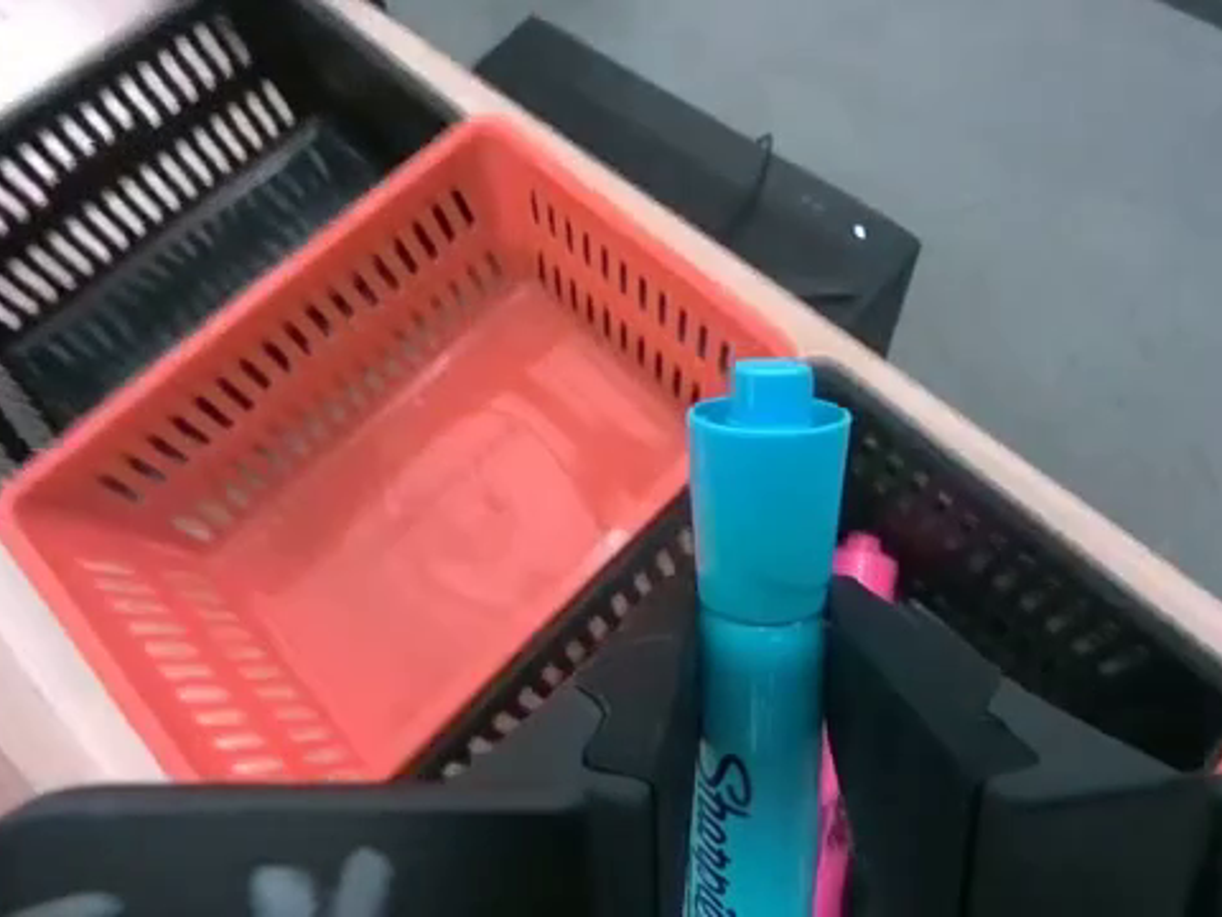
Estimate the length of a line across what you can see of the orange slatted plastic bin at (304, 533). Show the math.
Actual size ≈ 15.1 cm
Opposite edges: (114, 700), (660, 245)
Size in the image = sqrt((660 - 114)^2 + (700 - 245)^2) = 711 px
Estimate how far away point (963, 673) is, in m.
0.07
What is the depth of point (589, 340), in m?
0.25
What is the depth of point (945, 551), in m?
0.19
